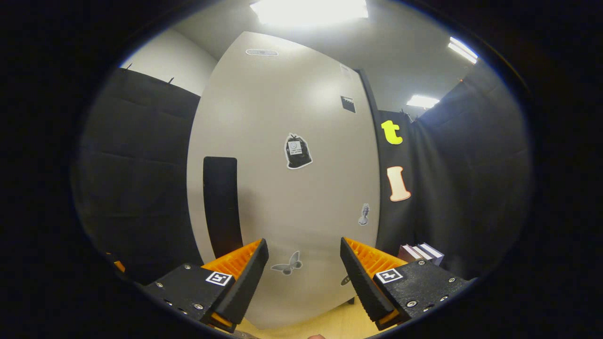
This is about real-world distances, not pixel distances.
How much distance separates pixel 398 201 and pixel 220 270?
1.06 metres

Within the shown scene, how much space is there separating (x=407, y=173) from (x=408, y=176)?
3.3cm

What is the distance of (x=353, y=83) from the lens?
305 millimetres

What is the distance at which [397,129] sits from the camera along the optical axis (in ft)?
3.43

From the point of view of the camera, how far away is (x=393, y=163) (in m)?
0.95

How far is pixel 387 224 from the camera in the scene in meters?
0.82

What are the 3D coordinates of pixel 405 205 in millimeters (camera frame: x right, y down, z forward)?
(702, 255, 831)

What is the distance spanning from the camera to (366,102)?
1.045ft

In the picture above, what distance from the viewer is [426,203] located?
0.74 meters

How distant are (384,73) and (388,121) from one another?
1.17m

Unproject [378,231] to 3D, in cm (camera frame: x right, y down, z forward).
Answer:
(18.0, 15.8, 30.0)

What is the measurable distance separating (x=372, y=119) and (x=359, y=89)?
0.10 m

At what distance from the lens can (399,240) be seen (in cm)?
76.3

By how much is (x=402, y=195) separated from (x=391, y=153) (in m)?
0.36

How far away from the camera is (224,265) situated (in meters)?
0.08

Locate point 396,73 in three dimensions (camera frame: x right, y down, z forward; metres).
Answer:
(1.292, -1.556, 1.311)

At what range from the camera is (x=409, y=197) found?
843 mm

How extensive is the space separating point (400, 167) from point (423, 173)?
0.632ft
